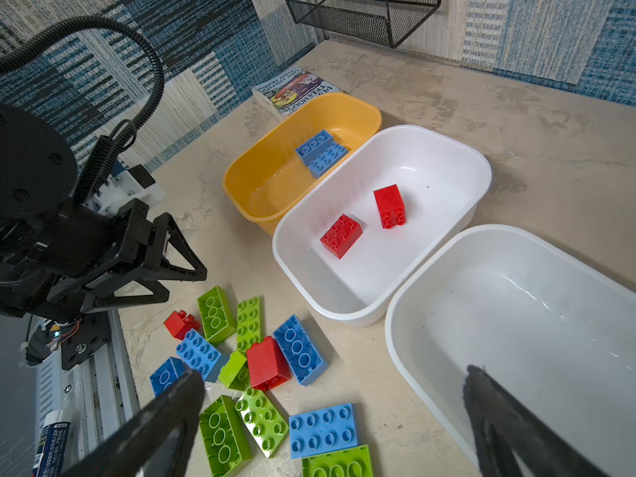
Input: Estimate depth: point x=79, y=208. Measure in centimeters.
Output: The z-distance from the camera to point x=79, y=208 is 23.8 centimeters.
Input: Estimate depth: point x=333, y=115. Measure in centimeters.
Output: In this image, the depth of point x=333, y=115 is roughly 47.6 centimeters.
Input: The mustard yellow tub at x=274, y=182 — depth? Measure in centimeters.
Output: The mustard yellow tub at x=274, y=182 appears at a camera distance of 48.0 centimeters.
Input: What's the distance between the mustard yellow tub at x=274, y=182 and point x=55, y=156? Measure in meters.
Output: The direct distance between the mustard yellow tub at x=274, y=182 and point x=55, y=156 works out to 0.323 meters.
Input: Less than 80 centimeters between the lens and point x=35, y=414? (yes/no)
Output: Yes
